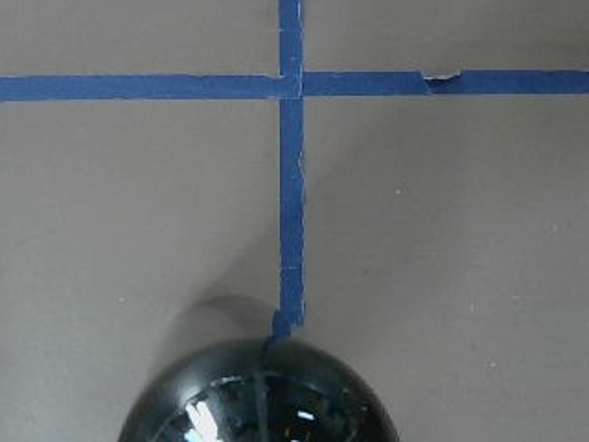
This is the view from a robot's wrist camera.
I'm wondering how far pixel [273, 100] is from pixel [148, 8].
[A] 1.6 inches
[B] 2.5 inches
[B] 2.5 inches
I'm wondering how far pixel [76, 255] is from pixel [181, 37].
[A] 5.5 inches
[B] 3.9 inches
[B] 3.9 inches
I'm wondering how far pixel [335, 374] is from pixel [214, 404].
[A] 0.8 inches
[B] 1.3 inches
[B] 1.3 inches
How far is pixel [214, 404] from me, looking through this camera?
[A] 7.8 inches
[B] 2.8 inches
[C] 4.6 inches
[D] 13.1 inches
[A] 7.8 inches
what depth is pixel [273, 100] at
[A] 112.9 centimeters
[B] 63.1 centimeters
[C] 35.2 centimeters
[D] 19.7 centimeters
[C] 35.2 centimeters
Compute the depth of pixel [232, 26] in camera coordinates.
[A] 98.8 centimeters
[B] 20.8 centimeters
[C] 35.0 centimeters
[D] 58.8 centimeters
[C] 35.0 centimeters
